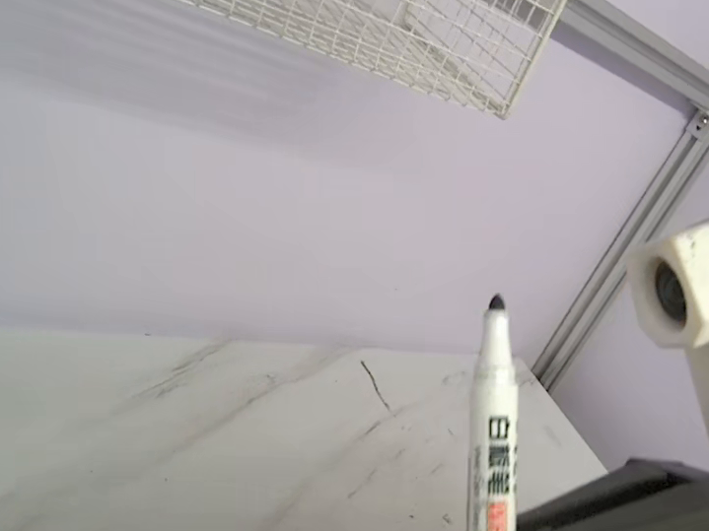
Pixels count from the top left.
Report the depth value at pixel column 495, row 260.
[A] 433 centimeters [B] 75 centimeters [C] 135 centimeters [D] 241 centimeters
B
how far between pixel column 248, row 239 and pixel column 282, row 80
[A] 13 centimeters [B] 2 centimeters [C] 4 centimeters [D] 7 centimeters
A
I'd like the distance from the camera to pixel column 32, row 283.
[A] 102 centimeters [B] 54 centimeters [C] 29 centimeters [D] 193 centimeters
B
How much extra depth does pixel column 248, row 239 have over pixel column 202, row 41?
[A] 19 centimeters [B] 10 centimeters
B
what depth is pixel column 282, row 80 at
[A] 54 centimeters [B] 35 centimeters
A
